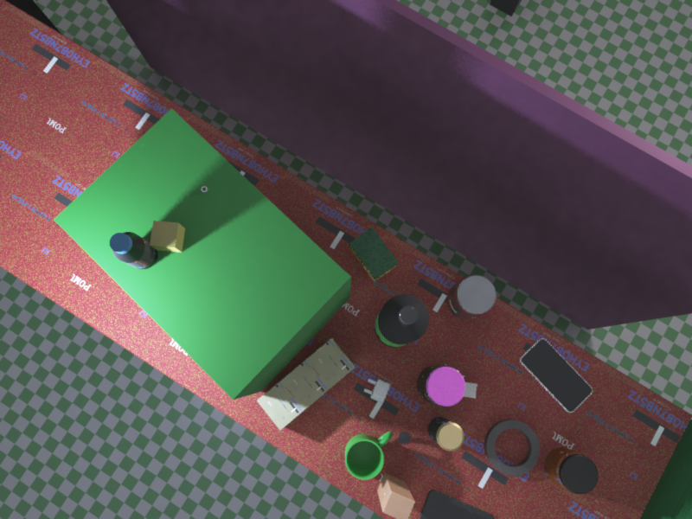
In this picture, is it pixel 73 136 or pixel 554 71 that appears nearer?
pixel 73 136

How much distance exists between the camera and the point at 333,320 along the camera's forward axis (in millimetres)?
1313

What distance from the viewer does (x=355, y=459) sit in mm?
1257

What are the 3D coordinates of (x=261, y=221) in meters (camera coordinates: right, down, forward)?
(-0.143, -0.064, 1.020)

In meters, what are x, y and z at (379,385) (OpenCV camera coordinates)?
(0.070, 0.266, 1.271)

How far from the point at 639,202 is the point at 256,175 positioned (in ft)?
2.672

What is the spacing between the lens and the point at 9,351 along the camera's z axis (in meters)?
2.224

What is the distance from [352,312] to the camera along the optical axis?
51.79 inches

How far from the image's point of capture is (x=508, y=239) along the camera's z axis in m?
1.845

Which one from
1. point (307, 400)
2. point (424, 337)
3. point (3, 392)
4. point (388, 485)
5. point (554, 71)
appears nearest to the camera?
point (388, 485)

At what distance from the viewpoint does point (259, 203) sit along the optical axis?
102.6cm

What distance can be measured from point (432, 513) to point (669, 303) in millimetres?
859

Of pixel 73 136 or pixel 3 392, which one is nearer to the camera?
pixel 73 136

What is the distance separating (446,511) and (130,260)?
80.6 centimetres

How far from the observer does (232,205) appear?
1025mm

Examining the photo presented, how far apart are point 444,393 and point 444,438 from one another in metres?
0.086

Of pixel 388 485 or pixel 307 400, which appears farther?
pixel 307 400

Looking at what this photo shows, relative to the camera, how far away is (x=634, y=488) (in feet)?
4.103

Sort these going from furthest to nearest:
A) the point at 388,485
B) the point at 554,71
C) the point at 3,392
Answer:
the point at 554,71 > the point at 3,392 > the point at 388,485

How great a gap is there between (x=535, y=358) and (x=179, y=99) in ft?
5.768

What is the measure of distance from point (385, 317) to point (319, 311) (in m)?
0.123

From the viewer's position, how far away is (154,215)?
3.353 feet

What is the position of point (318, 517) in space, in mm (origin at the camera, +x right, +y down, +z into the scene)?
(-96, 909, 2121)
